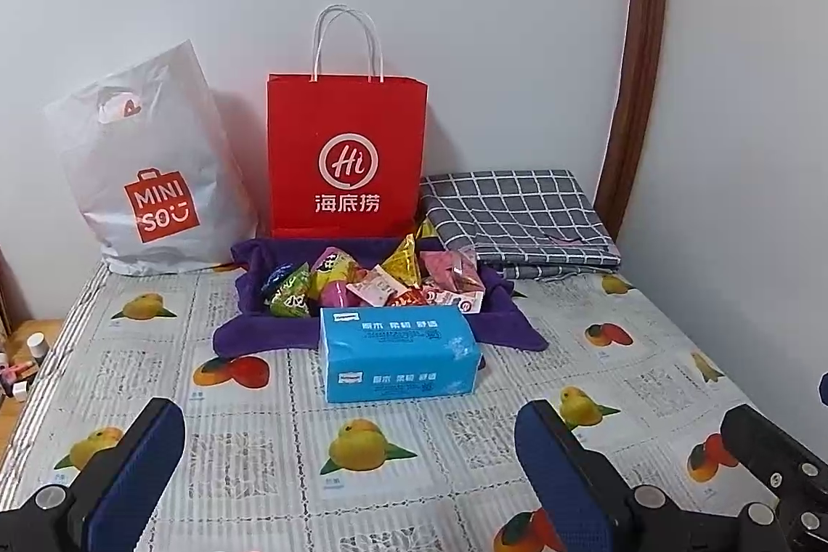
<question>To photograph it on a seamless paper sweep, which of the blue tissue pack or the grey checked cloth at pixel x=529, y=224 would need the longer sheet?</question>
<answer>the grey checked cloth</answer>
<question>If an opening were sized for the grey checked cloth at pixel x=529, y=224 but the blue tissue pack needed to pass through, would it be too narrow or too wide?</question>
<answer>too wide</answer>
